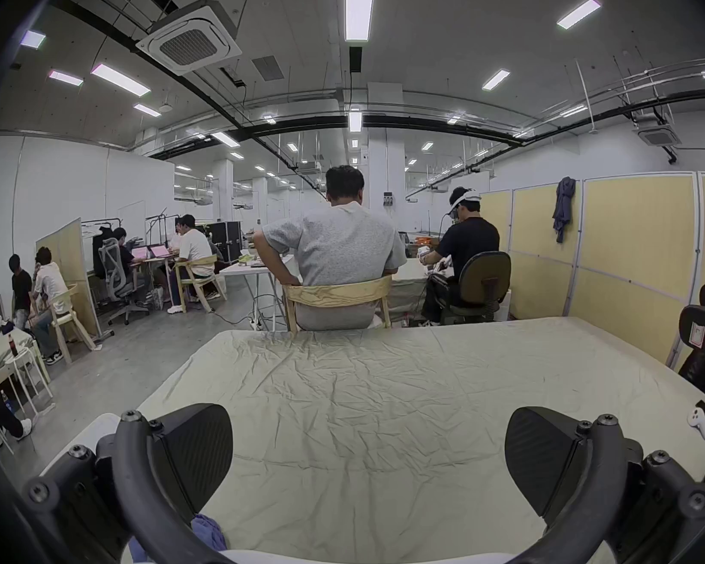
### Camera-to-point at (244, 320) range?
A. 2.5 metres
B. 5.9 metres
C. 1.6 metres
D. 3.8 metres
A

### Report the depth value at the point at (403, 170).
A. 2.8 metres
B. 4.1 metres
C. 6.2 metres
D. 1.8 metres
C

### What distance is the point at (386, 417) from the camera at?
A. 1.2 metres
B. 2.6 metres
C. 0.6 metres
C

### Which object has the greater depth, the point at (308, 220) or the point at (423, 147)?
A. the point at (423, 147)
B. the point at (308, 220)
A

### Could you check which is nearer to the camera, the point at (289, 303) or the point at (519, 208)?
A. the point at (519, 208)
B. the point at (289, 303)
B

